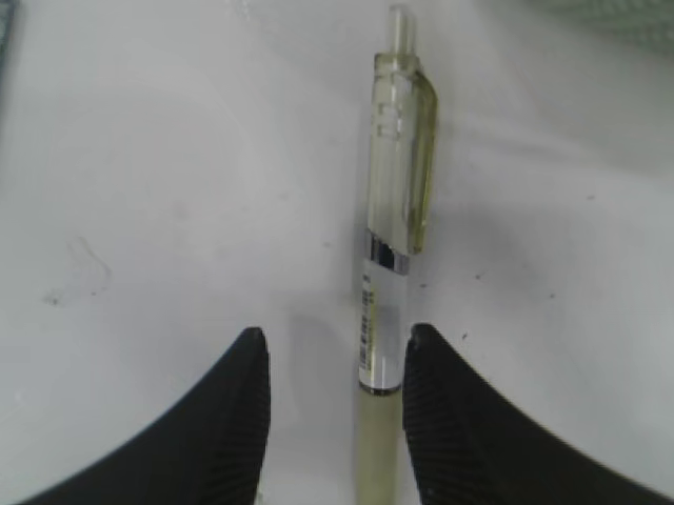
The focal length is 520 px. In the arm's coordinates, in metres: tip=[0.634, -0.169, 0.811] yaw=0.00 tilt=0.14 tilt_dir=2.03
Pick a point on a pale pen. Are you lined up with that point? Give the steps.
Pale pen: at (391, 243)
Spot straight below the gripper: (337, 301)
Gap right in the image ≈ 0.014 m
Gap up in the image ≈ 0.019 m
Image right, in the arm's axes = (cos(yaw), sin(yaw)) = (cos(0.00), sin(0.00)) = (1.000, 0.000)
Image up, in the arm's axes = (-sin(yaw), cos(yaw)) = (0.000, 1.000)
Move = gap right × image right + gap up × image up = 0.014 × (1.000, 0.000) + 0.019 × (0.000, 1.000) = (0.014, 0.019) m
New position = tip + move = (0.634, -0.169) + (0.014, 0.019) = (0.648, -0.150) m
Length of the move = √(0.014² + 0.019²) = 0.024 m
Lined up (within 0.02 m)? 0.024 ≥ 0.02, so no
